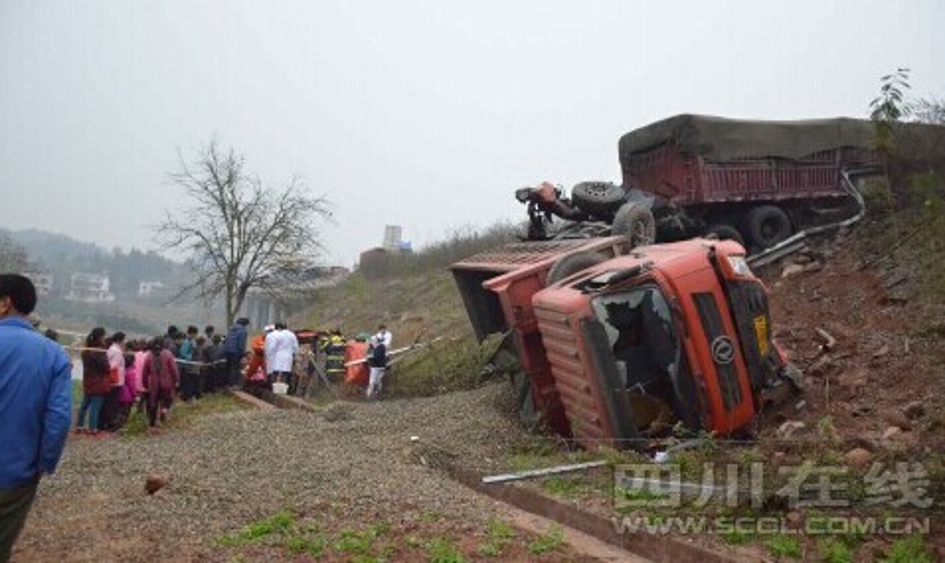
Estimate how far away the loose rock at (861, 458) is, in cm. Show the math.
Edges: (845, 456), (873, 456)
True size ≈ 20.4 cm
Size in the image = 873 - 845 = 28 px
Focal length ≈ 800 px
Depth = focal length · true size / size in the image = 800 · 20.4 / 28 = 582.9 cm
